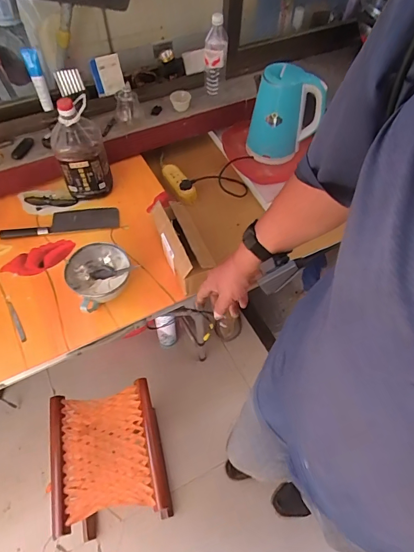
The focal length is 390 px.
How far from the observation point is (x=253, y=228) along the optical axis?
56.4cm

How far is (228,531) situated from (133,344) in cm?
61.7

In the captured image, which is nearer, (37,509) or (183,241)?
(183,241)

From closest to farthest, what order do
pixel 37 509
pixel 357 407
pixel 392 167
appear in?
pixel 392 167
pixel 357 407
pixel 37 509

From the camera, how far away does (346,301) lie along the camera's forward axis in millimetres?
283

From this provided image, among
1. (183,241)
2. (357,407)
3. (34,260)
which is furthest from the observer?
(34,260)

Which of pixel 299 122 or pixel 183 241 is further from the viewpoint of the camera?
pixel 299 122

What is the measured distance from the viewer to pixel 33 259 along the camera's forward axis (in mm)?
980

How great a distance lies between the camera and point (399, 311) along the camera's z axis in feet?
0.76

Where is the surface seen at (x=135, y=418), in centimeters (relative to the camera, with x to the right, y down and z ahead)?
(-18.1, 36.0, 98.1)

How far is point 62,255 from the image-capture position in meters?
0.99

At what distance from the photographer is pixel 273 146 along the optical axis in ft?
3.60

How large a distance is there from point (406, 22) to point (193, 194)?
34.93 inches

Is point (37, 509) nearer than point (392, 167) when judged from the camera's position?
No

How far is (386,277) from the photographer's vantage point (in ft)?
0.77

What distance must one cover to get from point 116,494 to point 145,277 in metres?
0.50

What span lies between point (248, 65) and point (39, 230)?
752 mm

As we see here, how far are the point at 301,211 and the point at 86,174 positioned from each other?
0.68 m

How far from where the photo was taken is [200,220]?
40.64 inches

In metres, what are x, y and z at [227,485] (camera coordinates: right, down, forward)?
(0.060, 0.610, 1.133)

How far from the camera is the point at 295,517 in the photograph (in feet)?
3.64

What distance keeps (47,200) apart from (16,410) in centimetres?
70.4

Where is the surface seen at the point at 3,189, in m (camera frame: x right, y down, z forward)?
(-0.563, -0.239, 1.068)
